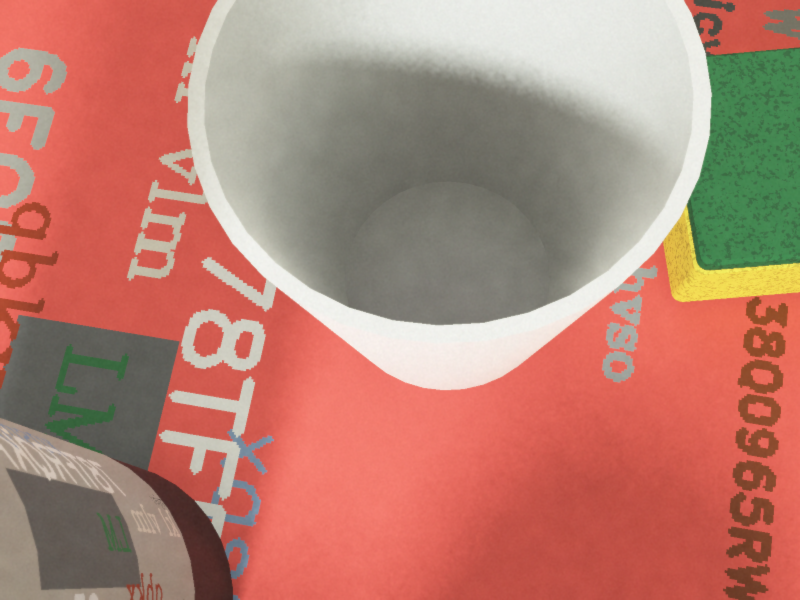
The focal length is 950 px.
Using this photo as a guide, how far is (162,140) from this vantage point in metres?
0.290

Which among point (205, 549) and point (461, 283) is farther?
point (461, 283)

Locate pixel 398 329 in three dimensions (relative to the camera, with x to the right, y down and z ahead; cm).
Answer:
(0.0, 0.5, 15.4)

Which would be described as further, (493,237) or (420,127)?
(493,237)

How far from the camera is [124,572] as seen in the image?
0.557 ft

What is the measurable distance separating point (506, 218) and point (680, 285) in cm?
5.2

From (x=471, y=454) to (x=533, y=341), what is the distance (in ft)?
0.286

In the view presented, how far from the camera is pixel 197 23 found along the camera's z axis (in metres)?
0.301

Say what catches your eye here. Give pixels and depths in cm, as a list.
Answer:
- cup (448,163): 26.8 cm

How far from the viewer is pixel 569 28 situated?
0.655 ft

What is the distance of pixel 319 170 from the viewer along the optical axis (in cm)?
23.4

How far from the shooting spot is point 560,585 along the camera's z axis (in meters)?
0.248

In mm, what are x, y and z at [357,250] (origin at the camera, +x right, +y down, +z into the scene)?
(-12, -14, 273)

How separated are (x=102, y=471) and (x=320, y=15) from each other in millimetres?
103

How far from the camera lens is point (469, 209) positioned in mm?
274

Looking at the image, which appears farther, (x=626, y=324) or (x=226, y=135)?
(x=626, y=324)

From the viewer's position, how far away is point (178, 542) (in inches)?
8.33

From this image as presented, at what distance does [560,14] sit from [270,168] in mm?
69
